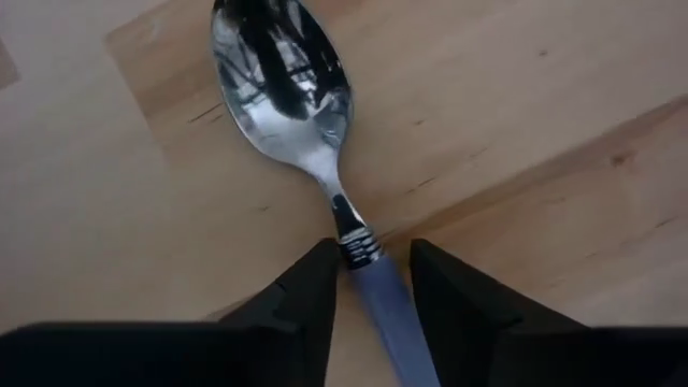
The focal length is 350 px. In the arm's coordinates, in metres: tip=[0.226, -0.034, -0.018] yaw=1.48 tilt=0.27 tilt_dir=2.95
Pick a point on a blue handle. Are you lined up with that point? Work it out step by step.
Blue handle: at (378, 281)
Going straight down, the gripper lands at: (378, 257)
Error right in the image ≈ -0.002 m
Error up in the image ≈ -0.003 m
Image right, in the arm's axes = (cos(yaw), sin(yaw)) = (cos(1.48), sin(1.48)) = (0.091, 0.996)
Image up, in the arm's axes = (-sin(yaw), cos(yaw)) = (-0.996, 0.091)
Move = error right · image right + error up · image up = -0.002 · (0.091, 0.996) + (-0.003) · (-0.996, 0.091) = (0.003, -0.002) m
New position = tip + move = (0.226, -0.034) + (0.003, -0.002) = (0.229, -0.036) m
Length of the move = √(0.003² + (-0.002)²) = 0.004 m
Lined up (within 0.02 m)? 0.004 < 0.02, so yes
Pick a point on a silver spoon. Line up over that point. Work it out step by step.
Silver spoon: at (285, 87)
Going straight down, the gripper lands at: (378, 257)
Error right in the image ≈ -0.027 m
Error up in the image ≈ 0.050 m
Image right, in the arm's axes = (cos(yaw), sin(yaw)) = (cos(1.48), sin(1.48)) = (0.091, 0.996)
Image up, in the arm's axes = (-sin(yaw), cos(yaw)) = (-0.996, 0.091)
Move = error right · image right + error up · image up = -0.027 · (0.091, 0.996) + 0.050 · (-0.996, 0.091) = (-0.052, -0.022) m
New position = tip + move = (0.226, -0.034) + (-0.052, -0.022) = (0.174, -0.056) m
Length of the move = √((-0.052)² + (-0.022)²) = 0.056 m
Lined up to begin with (within 0.02 m)? 0.056 ≥ 0.02, so no
